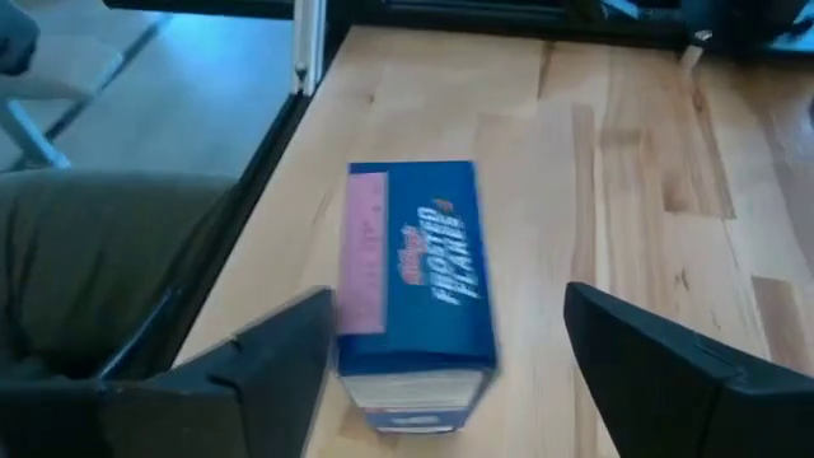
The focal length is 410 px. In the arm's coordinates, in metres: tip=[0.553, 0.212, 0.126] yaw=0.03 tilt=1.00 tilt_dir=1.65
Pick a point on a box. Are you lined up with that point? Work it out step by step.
Box: at (413, 307)
Going straight down, the gripper lands at: (454, 298)
Offset right in the image: about -0.010 m
Offset up in the image: about -0.004 m
Image right, in the arm's axes = (cos(yaw), sin(yaw)) = (cos(0.03), sin(0.03)) = (1.000, 0.030)
Image up, in the arm's axes = (-sin(yaw), cos(yaw)) = (-0.030, 1.000)
Move = offset right * image right + offset up * image up = -0.010 * (1.000, 0.030) + (-0.004) * (-0.030, 1.000) = (-0.010, -0.004) m
Target = tip + move = (0.553, 0.212) + (-0.010, -0.004) = (0.543, 0.208) m
Length of the move = sqrt((-0.010)^2 + (-0.004)^2) = 0.011 m
Lined up (within 0.02 m)? 0.011 < 0.02, so yes
